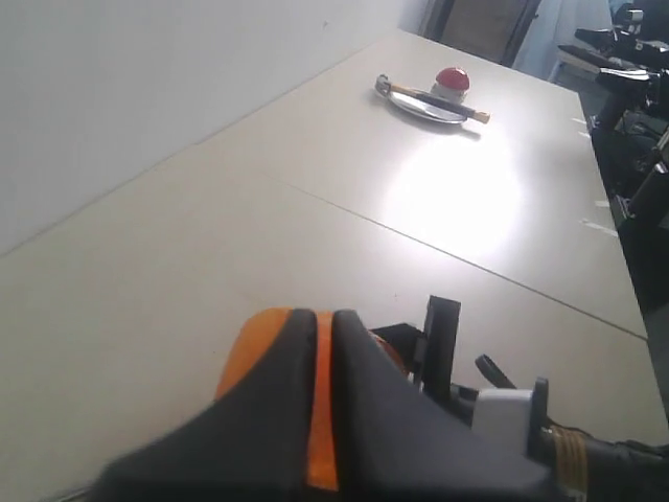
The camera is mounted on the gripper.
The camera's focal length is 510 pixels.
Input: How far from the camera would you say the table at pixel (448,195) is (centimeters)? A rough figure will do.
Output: 84
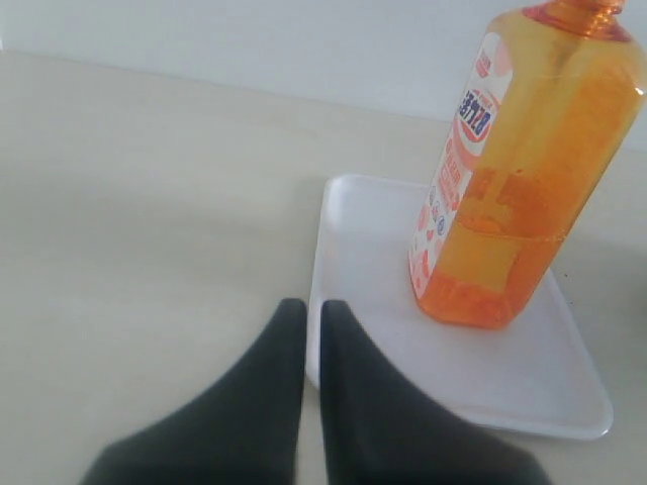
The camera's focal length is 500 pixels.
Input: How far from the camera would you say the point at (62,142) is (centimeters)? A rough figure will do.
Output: 51
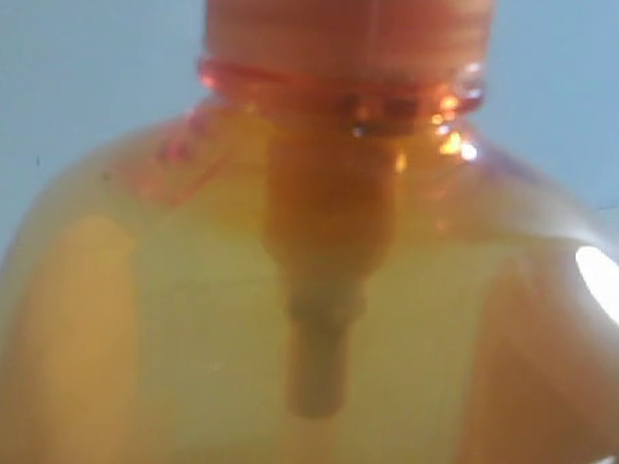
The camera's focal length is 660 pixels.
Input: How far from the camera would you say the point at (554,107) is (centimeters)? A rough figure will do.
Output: 60
